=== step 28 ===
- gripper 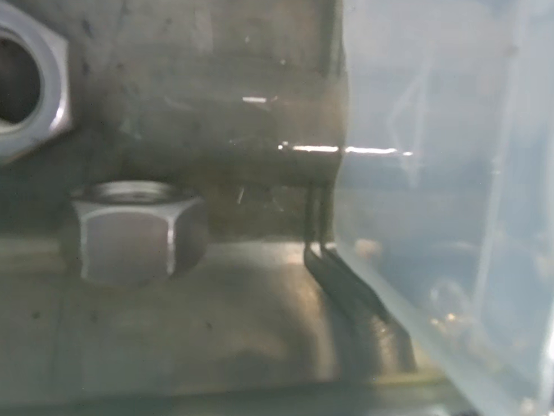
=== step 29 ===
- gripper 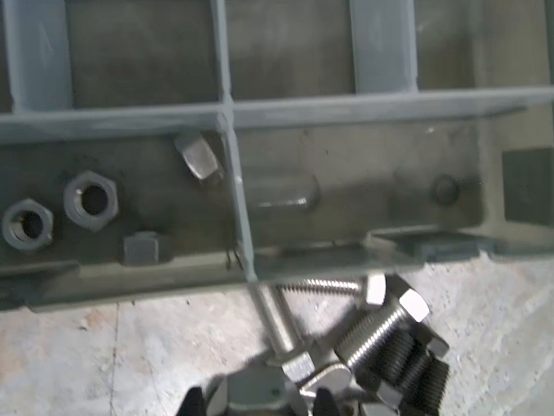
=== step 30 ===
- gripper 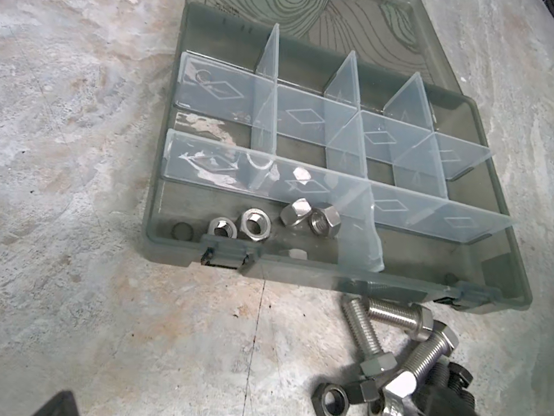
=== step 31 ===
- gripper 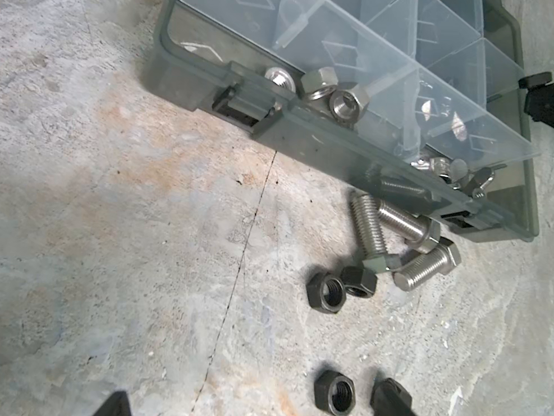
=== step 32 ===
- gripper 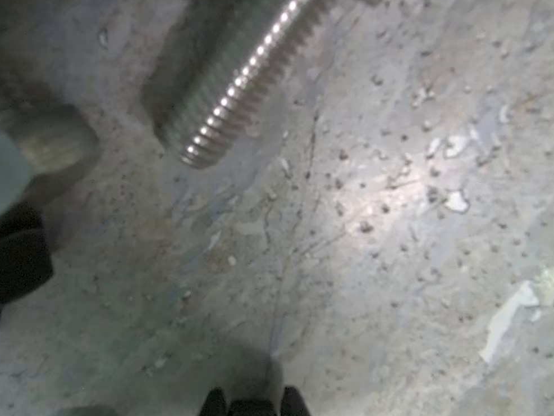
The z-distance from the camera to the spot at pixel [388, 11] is 7.6 cm.
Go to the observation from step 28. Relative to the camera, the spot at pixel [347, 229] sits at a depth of 8.3 cm.
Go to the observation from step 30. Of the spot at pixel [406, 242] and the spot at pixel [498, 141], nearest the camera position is the spot at pixel [406, 242].
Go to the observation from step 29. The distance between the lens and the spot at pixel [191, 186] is 18.8 cm.
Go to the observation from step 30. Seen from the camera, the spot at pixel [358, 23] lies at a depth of 45.6 cm.
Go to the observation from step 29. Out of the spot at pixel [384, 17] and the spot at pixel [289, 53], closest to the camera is the spot at pixel [384, 17].
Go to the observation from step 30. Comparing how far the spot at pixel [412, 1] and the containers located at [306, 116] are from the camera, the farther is the spot at pixel [412, 1].
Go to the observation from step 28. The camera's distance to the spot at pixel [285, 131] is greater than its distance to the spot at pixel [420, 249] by 2.7 cm.
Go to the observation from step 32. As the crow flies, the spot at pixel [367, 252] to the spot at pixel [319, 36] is 4.7 cm.
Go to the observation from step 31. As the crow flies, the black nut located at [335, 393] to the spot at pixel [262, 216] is 10.3 cm.
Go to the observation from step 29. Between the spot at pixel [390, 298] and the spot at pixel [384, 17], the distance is 12.3 cm.
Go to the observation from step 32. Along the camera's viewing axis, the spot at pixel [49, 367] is 9.2 cm out.
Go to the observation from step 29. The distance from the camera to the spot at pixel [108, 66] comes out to 17.8 cm.
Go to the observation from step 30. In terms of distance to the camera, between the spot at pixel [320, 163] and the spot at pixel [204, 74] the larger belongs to the spot at pixel [320, 163].
